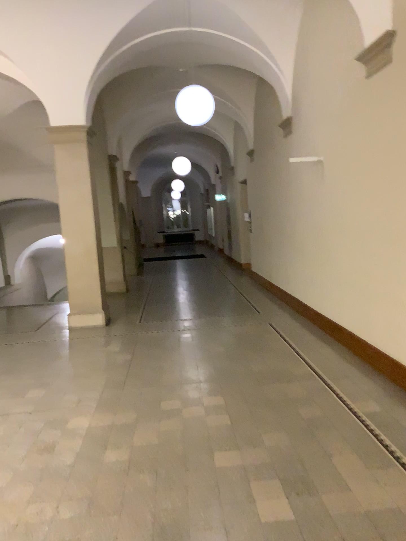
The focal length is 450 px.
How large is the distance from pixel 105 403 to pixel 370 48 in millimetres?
4092

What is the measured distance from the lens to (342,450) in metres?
3.18

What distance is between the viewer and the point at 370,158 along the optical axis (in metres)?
4.52

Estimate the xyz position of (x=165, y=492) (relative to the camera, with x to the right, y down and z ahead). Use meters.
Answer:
(-0.23, 1.43, 2.82)

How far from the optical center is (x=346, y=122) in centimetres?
484

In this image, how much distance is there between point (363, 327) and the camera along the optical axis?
4.91m

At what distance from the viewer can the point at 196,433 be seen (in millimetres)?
3549

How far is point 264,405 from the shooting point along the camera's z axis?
13.0 feet

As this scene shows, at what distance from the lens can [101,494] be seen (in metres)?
2.83

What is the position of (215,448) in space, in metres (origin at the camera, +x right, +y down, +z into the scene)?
(0.10, 1.36, 3.31)

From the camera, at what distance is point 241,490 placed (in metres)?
2.80

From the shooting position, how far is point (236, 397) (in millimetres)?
4180

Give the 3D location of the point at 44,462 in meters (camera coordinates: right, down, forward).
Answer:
(-1.14, 1.43, 3.23)

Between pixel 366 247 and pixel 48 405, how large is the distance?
140 inches

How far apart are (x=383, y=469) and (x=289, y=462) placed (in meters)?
0.60

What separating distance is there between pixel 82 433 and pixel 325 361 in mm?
2666
